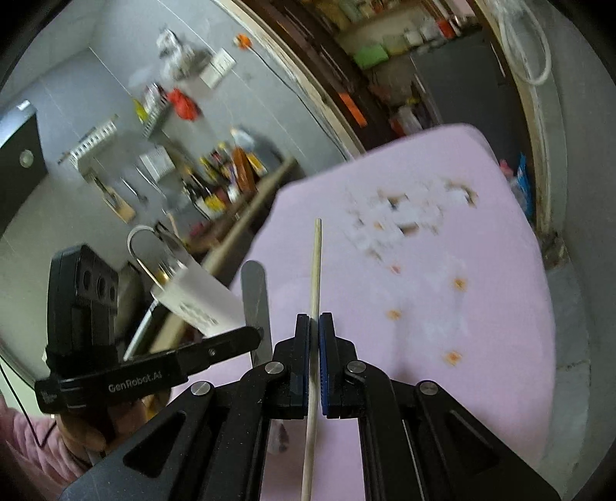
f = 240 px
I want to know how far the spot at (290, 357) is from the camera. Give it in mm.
88 millimeters.

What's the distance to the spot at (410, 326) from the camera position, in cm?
18.3 centimeters.

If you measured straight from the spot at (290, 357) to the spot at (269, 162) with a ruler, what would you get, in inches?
35.7 inches.

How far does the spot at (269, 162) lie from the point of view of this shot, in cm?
87.6 centimeters.

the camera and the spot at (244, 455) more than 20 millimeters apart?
Yes.

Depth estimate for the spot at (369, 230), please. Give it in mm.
311 millimeters.

